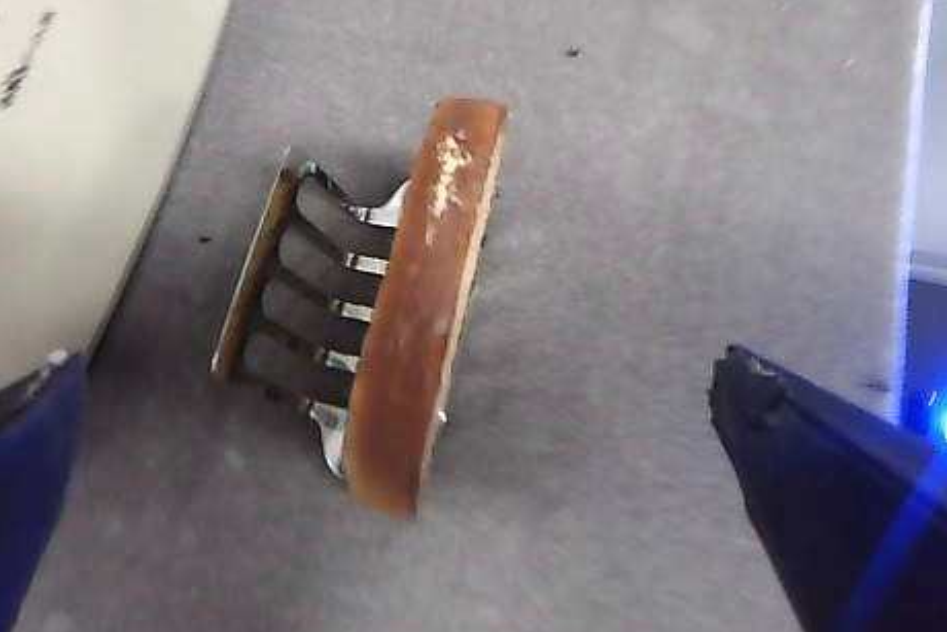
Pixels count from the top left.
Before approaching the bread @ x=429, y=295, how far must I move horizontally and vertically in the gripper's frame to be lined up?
right by 0.2 in, down by 0.9 in

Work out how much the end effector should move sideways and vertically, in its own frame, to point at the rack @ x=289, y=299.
left by 1.8 in, down by 3.7 in

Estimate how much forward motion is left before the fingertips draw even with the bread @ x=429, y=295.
2.8 in

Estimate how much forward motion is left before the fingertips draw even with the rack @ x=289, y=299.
8.2 in

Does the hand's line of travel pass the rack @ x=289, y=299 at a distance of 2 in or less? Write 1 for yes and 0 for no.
0

